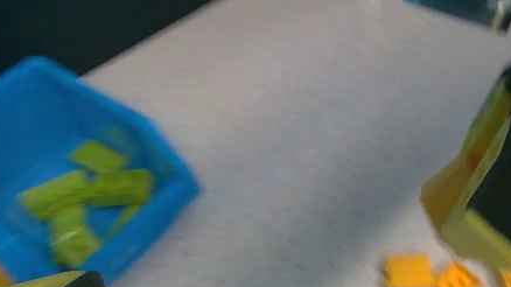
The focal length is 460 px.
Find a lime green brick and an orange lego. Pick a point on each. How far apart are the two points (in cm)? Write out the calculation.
Lime green brick: pixel (91, 154), depth ≈ 53.4 cm
Orange lego: pixel (456, 282), depth ≈ 40.0 cm
Gap in the image plane ≈ 40.5 cm
Depth gap = 53.4 - 40.0 = 13.4 cm
Total distance = √(gap in the image plane² + depth gap²) = √(40.5² + 13.4²) = 42.7 cm
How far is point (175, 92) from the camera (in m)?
0.620
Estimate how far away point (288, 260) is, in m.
0.436
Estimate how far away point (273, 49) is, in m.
0.669
